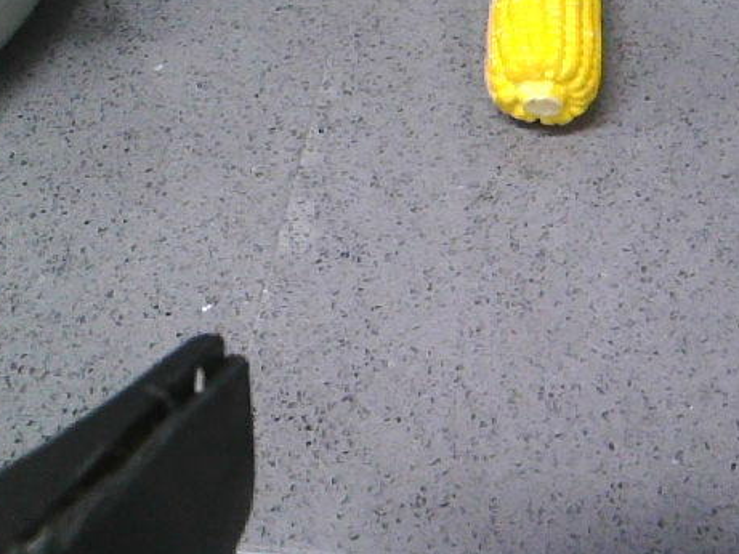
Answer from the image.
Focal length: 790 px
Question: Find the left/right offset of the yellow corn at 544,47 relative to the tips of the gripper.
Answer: Right 0.8 inches

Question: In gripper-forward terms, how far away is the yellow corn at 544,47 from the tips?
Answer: 9.0 inches

